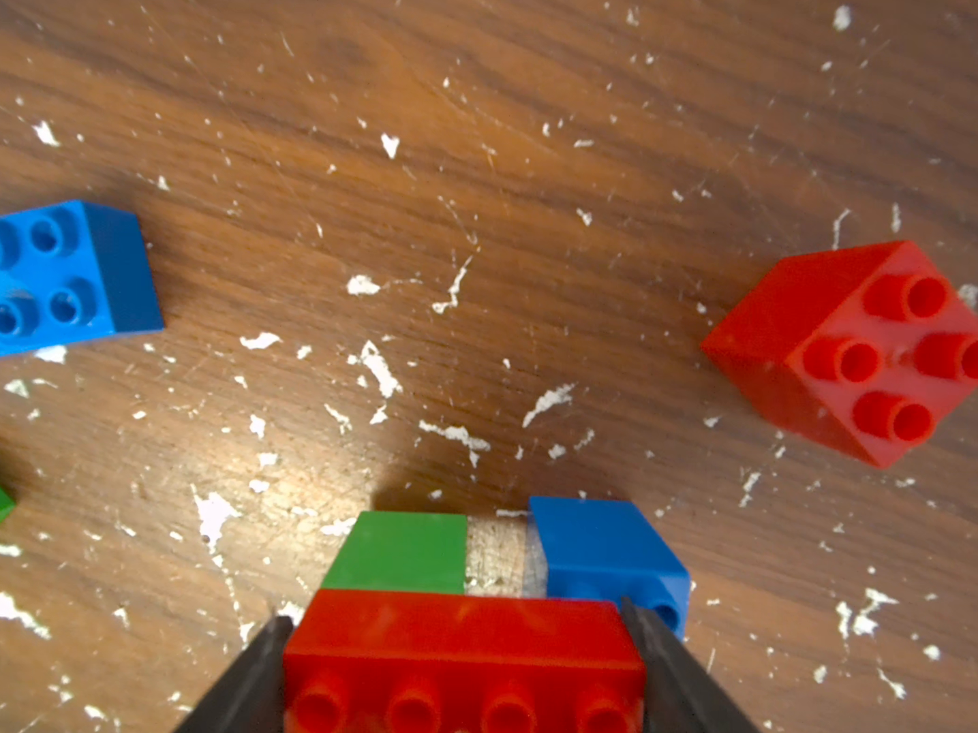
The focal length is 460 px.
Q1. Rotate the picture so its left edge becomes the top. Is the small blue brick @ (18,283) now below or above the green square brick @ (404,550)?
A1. Above.

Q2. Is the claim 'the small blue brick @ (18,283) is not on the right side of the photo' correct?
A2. Yes.

